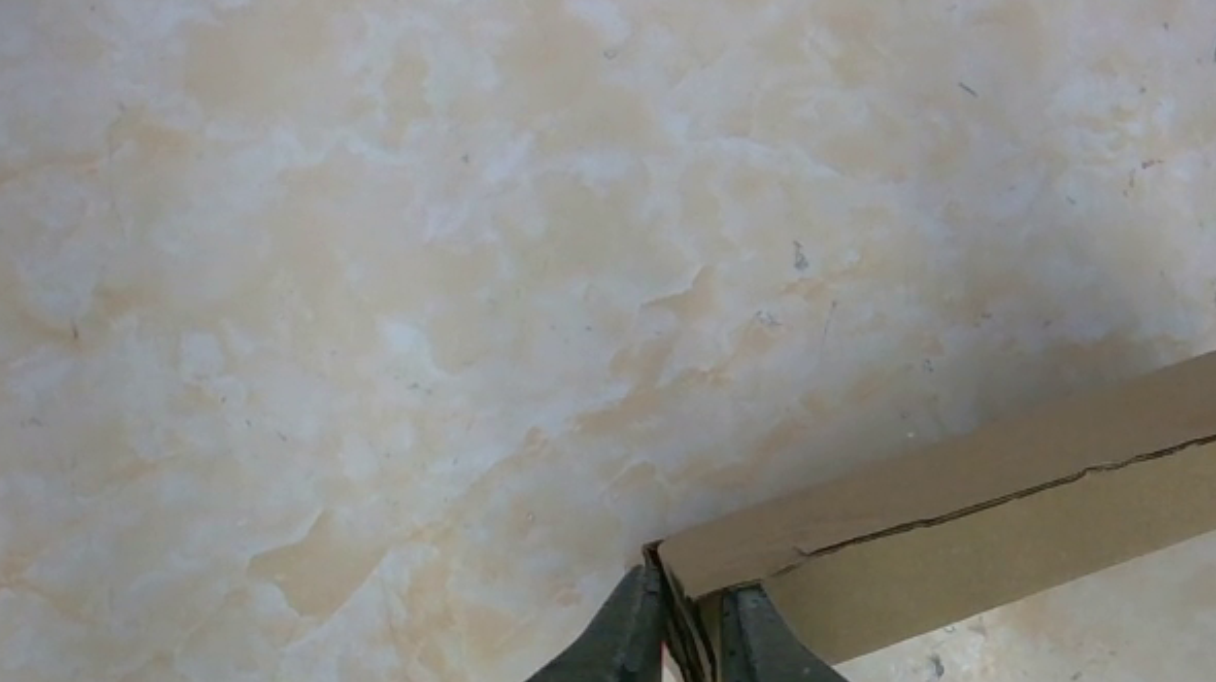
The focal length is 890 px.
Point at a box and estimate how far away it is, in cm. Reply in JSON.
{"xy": [1140, 464], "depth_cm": 15.6}
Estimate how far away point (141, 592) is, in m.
0.28
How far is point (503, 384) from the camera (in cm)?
29.2
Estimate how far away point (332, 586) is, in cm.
27.9
